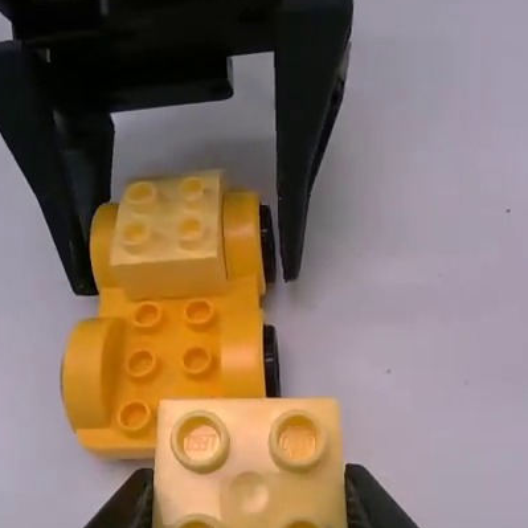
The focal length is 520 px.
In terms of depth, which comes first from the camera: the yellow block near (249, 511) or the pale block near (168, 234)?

Should be the yellow block.

